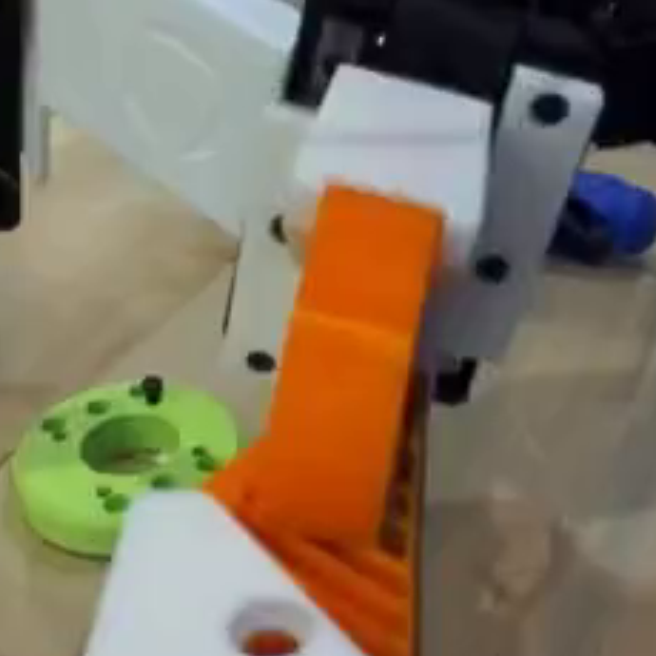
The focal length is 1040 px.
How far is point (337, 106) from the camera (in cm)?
19.1
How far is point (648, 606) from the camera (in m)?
0.377
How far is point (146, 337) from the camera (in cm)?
50.5
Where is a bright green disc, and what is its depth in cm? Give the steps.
Pixel: (138, 437)
Opposite edges: (29, 520), (196, 391)
Size in the image = √((196 − 29)² + (520 − 391)²) = 211 px
True size ≈ 8.5 cm
Distance = focal length × true size ÷ size in the image = 1040 × 8.5 ÷ 211 = 41.9 cm
